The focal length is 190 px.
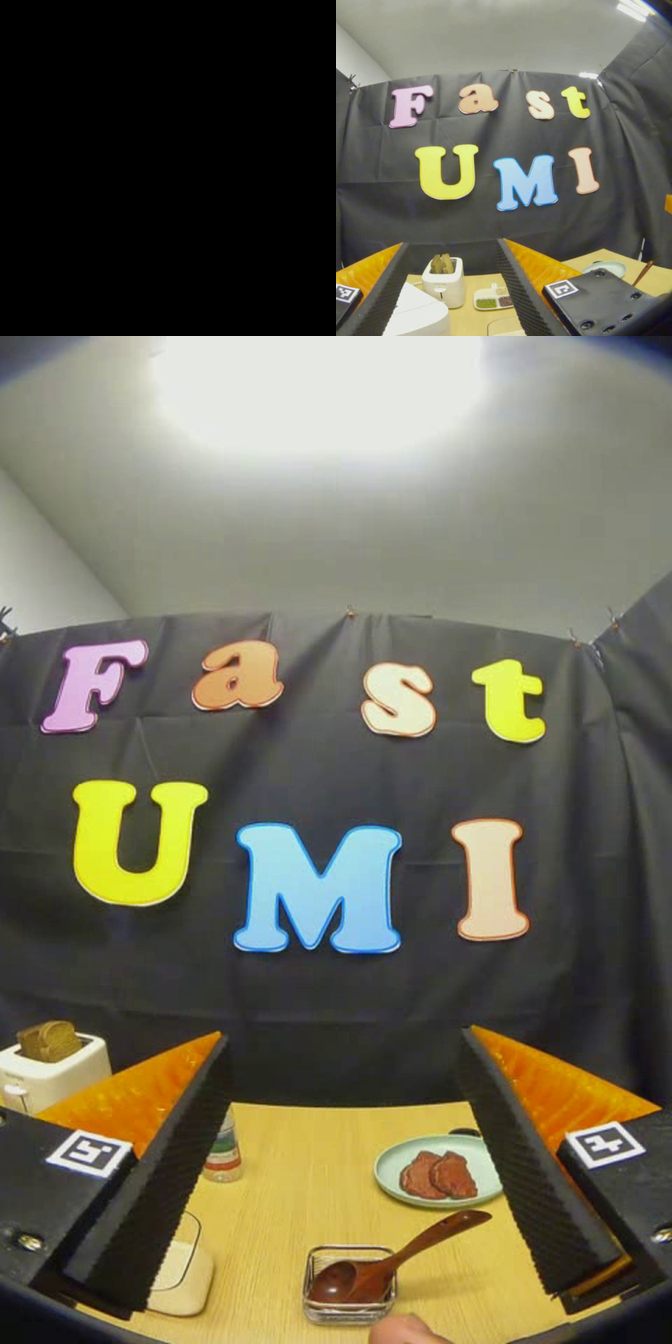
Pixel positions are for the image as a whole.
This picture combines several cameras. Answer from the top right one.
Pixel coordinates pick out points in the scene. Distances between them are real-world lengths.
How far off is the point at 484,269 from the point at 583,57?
301.6cm

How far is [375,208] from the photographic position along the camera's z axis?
2.661 ft

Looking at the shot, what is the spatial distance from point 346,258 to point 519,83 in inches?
66.93

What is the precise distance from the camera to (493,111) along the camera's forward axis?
105.6cm

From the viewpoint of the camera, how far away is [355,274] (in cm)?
6.8

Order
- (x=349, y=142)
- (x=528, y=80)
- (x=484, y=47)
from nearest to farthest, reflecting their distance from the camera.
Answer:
(x=349, y=142), (x=528, y=80), (x=484, y=47)

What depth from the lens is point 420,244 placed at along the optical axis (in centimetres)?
82.5

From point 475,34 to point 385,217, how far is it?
2.469 meters

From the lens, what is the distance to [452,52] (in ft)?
6.857

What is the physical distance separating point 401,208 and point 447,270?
48.3cm

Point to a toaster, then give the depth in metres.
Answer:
(443,288), 0.468 metres

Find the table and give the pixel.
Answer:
(472, 322)

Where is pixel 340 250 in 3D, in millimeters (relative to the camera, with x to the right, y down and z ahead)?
(-932, 611, 696)

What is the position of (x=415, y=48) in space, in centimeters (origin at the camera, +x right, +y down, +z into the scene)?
(-109.2, -193.4, 187.8)

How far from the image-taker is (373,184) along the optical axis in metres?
0.840

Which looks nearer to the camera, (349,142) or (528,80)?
(349,142)

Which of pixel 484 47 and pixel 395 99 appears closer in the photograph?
pixel 395 99

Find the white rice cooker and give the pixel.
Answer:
(416, 322)

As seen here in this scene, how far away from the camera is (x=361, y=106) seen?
3.158ft

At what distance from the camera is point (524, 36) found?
1826mm

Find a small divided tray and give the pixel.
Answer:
[493, 298]
